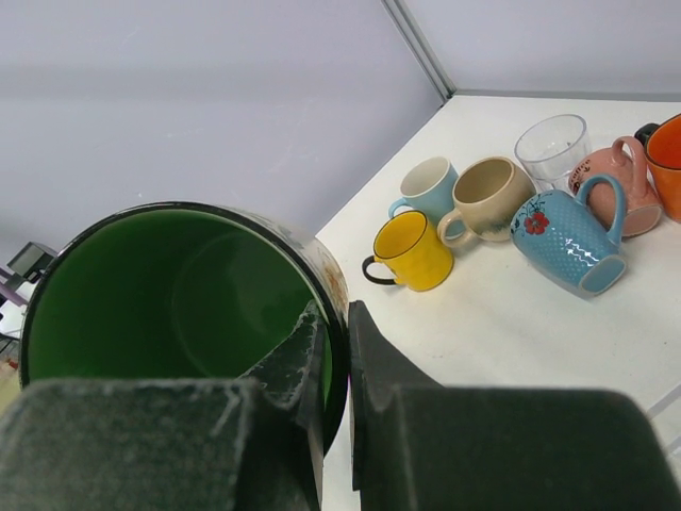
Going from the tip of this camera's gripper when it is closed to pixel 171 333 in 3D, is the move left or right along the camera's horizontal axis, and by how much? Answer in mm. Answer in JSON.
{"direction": "left", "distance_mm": 72}

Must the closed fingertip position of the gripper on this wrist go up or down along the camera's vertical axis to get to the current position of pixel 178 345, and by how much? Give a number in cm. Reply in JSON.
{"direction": "down", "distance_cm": 2.0}

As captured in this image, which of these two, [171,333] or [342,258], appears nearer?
[171,333]

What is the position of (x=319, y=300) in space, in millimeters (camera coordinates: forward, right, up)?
(118, -6, -12)

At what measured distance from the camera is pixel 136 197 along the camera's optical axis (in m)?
0.838

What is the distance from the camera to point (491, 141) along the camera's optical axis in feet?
2.411

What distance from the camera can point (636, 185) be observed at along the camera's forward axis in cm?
41.9

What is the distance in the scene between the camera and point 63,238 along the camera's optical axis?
2.682 ft

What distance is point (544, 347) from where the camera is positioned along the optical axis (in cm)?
43.7

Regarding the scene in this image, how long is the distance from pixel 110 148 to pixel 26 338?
78.8cm

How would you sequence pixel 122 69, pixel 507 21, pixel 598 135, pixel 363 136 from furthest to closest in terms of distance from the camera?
1. pixel 363 136
2. pixel 122 69
3. pixel 507 21
4. pixel 598 135

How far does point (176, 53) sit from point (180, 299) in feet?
2.478

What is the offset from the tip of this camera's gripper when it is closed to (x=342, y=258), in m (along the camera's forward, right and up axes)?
(0.651, 0.001, 0.018)

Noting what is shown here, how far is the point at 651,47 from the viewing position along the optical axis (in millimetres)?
537

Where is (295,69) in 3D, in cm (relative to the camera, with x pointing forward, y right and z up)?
(86.3, -9.8, 39.5)

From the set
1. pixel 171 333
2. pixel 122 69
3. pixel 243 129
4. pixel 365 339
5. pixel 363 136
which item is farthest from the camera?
pixel 363 136

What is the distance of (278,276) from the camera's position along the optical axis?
0.180 metres

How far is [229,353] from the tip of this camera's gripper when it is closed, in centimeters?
6.5

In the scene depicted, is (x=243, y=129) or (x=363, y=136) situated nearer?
(x=243, y=129)

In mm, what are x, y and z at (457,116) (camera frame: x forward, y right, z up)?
(870, 242, 299)

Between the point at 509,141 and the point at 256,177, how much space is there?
0.519 metres

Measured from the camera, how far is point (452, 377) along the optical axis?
484mm

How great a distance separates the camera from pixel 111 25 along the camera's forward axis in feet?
2.356

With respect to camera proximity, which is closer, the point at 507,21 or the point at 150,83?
the point at 507,21

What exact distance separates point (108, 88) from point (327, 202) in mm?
498

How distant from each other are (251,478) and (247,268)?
153 millimetres

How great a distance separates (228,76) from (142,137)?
20.8 centimetres
